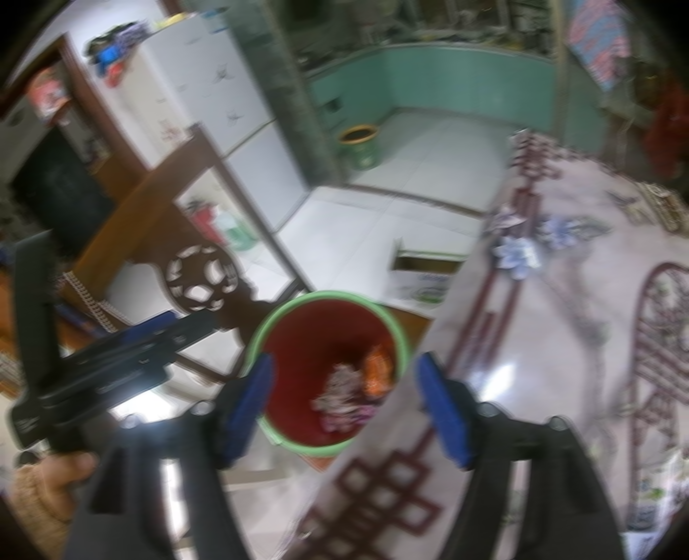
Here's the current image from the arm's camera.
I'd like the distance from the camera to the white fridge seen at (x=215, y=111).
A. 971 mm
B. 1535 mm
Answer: A
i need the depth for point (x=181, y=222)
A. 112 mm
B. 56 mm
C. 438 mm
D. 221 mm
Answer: C
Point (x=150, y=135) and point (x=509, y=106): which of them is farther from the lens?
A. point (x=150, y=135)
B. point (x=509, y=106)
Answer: B
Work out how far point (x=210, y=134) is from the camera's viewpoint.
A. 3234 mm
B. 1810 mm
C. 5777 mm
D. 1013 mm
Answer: D
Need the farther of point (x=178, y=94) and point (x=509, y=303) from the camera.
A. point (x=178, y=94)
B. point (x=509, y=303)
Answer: A
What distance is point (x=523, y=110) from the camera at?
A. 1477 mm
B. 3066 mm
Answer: A
